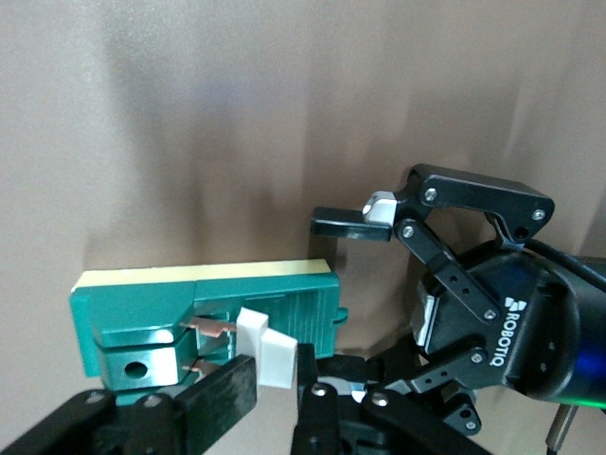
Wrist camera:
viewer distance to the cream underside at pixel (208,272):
18 cm
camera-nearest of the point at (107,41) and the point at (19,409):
the point at (107,41)
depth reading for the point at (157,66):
15 cm
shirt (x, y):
not in the image
